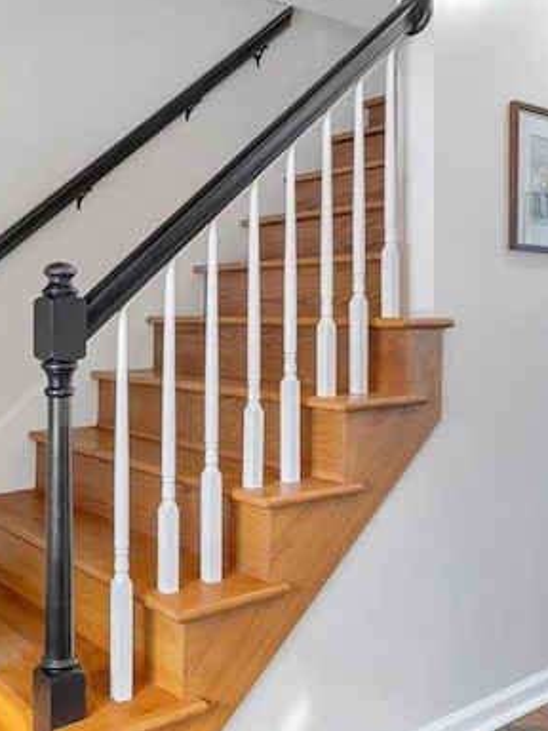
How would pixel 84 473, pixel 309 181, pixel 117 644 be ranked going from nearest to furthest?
pixel 117 644
pixel 84 473
pixel 309 181

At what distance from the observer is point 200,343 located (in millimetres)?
2597

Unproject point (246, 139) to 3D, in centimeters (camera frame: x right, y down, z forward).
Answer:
(-12, -94, 341)

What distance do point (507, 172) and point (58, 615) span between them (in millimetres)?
1723

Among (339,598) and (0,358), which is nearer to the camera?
(339,598)

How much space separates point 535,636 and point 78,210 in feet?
6.54

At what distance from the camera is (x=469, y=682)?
2442 mm

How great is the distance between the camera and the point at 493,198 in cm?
242

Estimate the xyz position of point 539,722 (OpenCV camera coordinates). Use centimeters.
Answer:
(73, 100, 256)

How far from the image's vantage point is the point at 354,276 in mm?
2155

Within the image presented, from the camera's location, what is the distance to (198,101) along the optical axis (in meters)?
3.21

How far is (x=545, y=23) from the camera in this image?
8.47ft

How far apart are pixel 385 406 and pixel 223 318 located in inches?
23.0

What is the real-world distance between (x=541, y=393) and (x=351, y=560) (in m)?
0.91

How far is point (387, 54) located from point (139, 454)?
1.28m

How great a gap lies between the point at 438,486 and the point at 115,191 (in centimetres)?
155

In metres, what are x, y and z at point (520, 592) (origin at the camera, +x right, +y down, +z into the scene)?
(0.70, 0.65, 2.60)

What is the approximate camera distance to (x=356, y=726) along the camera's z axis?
2.12 m

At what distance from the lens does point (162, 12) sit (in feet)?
10.1

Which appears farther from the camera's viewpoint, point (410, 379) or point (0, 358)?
point (0, 358)

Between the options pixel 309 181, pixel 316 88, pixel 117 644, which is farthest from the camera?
pixel 309 181

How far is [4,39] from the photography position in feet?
8.70

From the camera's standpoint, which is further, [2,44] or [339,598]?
[2,44]
